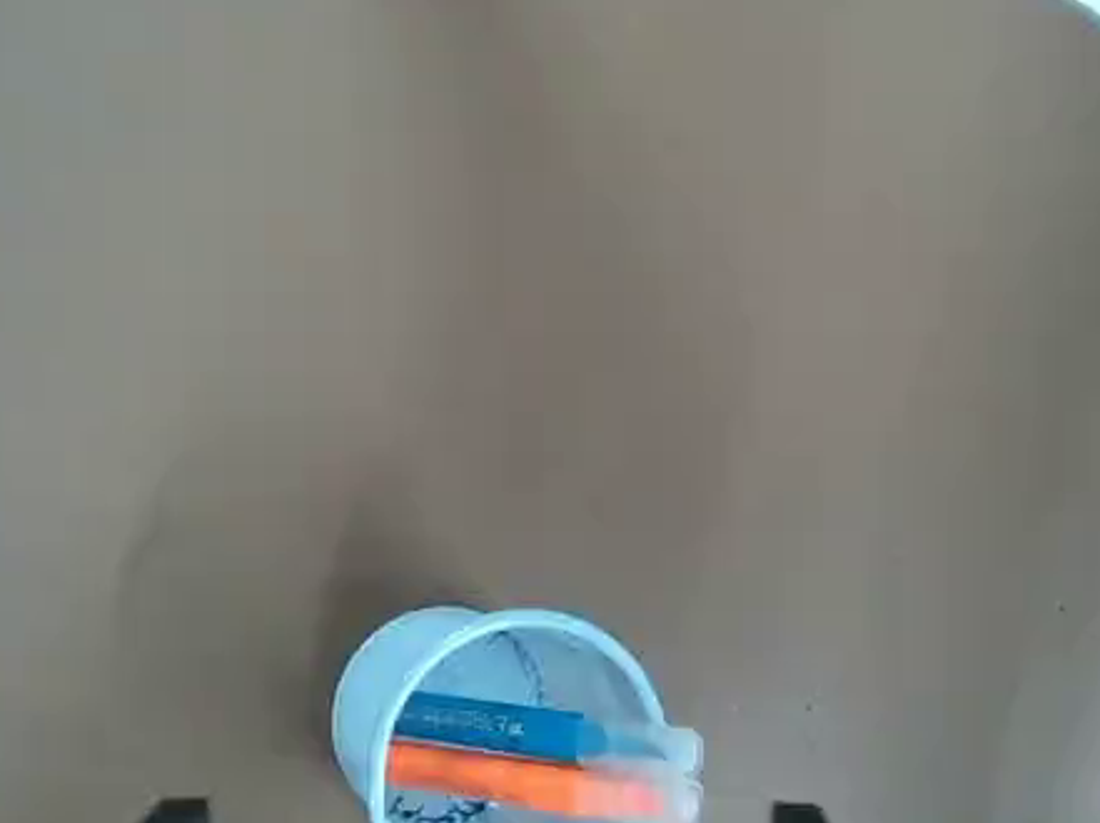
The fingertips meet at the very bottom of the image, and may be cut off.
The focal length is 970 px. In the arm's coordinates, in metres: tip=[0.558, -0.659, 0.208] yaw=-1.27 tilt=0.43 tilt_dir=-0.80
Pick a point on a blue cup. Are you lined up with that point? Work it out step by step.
Blue cup: at (372, 714)
Where the gripper would land: (366, 718)
Gap right in the picture ≈ 0.005 m
Gap up in the picture ≈ -0.001 m
Picture right, in the arm's axes = (cos(yaw), sin(yaw)) = (cos(-1.27), sin(-1.27)) = (0.296, -0.955)
Picture up, in the arm's axes = (-sin(yaw), cos(yaw)) = (0.955, 0.296)
Move = gap right * picture right + gap up * picture up = 0.005 * (0.296, -0.955) + (-0.001) * (0.955, 0.296) = (0.001, -0.005) m
Goal = tip + move = (0.558, -0.659) + (0.001, -0.005) = (0.559, -0.664) m
Distance to move = sqrt(0.001^2 + (-0.005)^2) = 0.005 m
Lined up (within 0.02 m)? 0.005 < 0.02, so yes
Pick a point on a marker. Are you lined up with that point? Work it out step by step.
Marker: at (495, 724)
Where the gripper would land: (366, 718)
Gap right in the picture ≈ 0.042 m
Gap up in the picture ≈ -0.007 m
Picture right, in the arm's axes = (cos(yaw), sin(yaw)) = (cos(-1.27), sin(-1.27)) = (0.296, -0.955)
Picture up, in the arm's axes = (-sin(yaw), cos(yaw)) = (0.955, 0.296)
Move = gap right * picture right + gap up * picture up = 0.042 * (0.296, -0.955) + (-0.007) * (0.955, 0.296) = (0.006, -0.042) m
Goal = tip + move = (0.558, -0.659) + (0.006, -0.042) = (0.564, -0.701) m
Distance to move = sqrt(0.006^2 + (-0.042)^2) = 0.042 m
Lined up (within 0.02 m)? 0.042 >= 0.02, so no
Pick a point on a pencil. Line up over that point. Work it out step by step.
Pencil: at (522, 784)
Where the gripper would land: (366, 718)
Gap right in the picture ≈ 0.044 m
Gap up in the picture ≈ -0.021 m
Picture right, in the arm's axes = (cos(yaw), sin(yaw)) = (cos(-1.27), sin(-1.27)) = (0.296, -0.955)
Picture up, in the arm's axes = (-sin(yaw), cos(yaw)) = (0.955, 0.296)
Move = gap right * picture right + gap up * picture up = 0.044 * (0.296, -0.955) + (-0.021) * (0.955, 0.296) = (-0.007, -0.048) m
Goal = tip + move = (0.558, -0.659) + (-0.007, -0.048) = (0.551, -0.707) m
Distance to move = sqrt((-0.007)^2 + (-0.048)^2) = 0.049 m
Lined up to begin with (within 0.02 m)? 0.049 >= 0.02, so no
